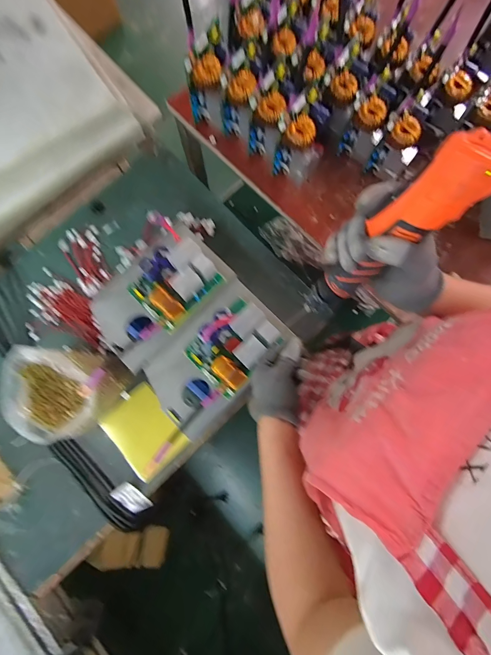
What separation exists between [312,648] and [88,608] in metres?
0.615

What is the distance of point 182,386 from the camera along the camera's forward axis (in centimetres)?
58.4

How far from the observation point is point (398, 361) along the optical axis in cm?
28.5

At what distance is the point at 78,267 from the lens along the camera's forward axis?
28.22 inches

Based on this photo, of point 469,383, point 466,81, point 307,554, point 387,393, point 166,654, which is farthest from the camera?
point 166,654

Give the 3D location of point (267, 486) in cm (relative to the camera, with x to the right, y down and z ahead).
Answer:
(2.8, 19.4, 38.2)

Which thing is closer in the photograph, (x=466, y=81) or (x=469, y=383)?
(x=469, y=383)

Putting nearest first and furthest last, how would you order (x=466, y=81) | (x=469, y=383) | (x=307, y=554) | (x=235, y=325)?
(x=469, y=383) < (x=307, y=554) < (x=235, y=325) < (x=466, y=81)

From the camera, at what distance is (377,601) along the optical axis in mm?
176

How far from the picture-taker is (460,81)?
1.933ft

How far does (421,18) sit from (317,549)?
45.15 inches

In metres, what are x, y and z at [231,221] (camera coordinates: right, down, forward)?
(-0.033, -0.254, 0.736)

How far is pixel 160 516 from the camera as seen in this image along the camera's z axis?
4.093 ft

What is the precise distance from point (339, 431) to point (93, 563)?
130.0 centimetres

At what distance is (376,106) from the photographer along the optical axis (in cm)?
57.2

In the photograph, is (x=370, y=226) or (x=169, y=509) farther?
(x=169, y=509)

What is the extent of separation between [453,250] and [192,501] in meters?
1.247

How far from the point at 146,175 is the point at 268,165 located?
0.983 feet

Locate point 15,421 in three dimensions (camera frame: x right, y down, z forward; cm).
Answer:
(-38.2, 15.5, 52.8)

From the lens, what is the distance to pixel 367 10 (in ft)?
2.022

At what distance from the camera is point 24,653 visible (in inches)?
23.34

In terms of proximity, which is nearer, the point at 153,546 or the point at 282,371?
the point at 282,371

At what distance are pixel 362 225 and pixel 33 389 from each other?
60.9 centimetres
